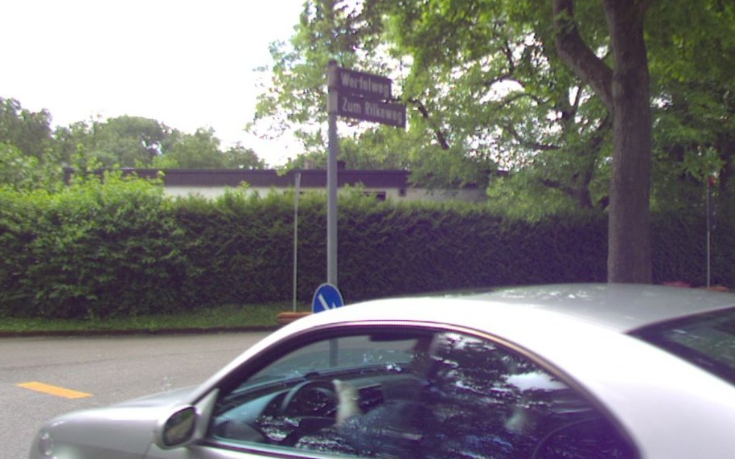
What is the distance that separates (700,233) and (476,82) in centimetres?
745

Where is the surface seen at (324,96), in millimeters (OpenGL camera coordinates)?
(-1406, 4360, -27479)

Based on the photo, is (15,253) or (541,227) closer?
(15,253)

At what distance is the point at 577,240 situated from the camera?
19.8 meters

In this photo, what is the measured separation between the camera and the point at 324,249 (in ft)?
58.3

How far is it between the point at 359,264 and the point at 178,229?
3950 mm

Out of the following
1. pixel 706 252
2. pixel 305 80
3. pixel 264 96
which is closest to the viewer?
pixel 706 252

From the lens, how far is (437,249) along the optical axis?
18.7 meters

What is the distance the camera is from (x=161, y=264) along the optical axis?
1660cm

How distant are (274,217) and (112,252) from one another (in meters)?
3.33

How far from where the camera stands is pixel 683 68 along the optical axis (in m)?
15.6

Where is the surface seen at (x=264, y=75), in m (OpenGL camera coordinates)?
(-3.32, 4.89, -26.69)

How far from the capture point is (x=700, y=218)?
21.0 metres

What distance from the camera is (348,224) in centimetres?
1798

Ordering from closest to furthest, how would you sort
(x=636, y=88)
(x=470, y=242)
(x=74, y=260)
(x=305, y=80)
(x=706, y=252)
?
(x=636, y=88)
(x=74, y=260)
(x=470, y=242)
(x=706, y=252)
(x=305, y=80)

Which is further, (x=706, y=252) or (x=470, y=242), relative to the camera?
(x=706, y=252)

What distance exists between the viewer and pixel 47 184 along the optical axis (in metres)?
18.2

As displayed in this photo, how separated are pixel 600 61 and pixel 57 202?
11.6m

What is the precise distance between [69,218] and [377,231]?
640 cm

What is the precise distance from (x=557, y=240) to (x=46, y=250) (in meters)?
11.5

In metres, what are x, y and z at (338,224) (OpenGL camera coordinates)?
(-0.60, 0.10, -17.84)

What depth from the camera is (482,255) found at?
19.1m

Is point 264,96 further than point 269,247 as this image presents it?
Yes
